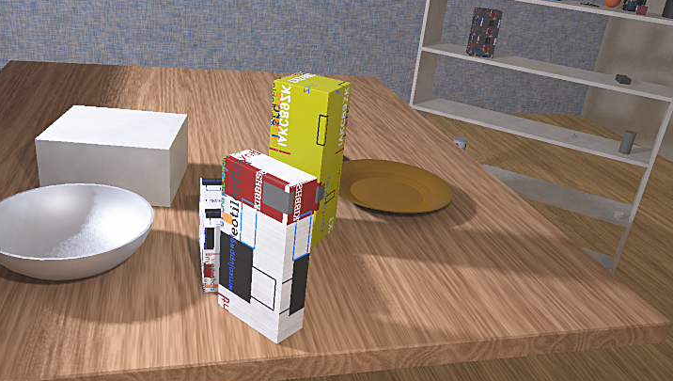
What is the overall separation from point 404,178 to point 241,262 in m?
0.452

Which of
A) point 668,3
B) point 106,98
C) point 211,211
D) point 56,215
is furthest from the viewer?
point 668,3

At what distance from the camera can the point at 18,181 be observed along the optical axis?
822 millimetres

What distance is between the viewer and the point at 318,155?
0.694 meters

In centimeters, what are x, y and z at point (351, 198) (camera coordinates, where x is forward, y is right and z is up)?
(85.6, 2.1, -1.2)

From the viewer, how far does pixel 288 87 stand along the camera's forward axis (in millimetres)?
681

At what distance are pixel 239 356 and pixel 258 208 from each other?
0.140m

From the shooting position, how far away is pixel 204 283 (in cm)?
62.6

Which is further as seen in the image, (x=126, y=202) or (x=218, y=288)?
(x=126, y=202)

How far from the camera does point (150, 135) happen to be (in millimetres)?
800

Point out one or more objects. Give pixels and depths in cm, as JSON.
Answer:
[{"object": "plate", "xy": [392, 186], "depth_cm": 93.6}, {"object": "box", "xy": [312, 136], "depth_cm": 68.9}]

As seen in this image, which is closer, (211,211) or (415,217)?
(211,211)

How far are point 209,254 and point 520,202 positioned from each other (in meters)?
0.542

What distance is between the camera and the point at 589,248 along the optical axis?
2.462 m

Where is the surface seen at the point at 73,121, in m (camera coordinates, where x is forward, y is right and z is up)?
(0.817, -0.364, 0.095)

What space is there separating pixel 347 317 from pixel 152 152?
34.2cm

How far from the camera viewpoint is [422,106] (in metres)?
2.385

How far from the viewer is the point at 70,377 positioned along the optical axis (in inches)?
19.77
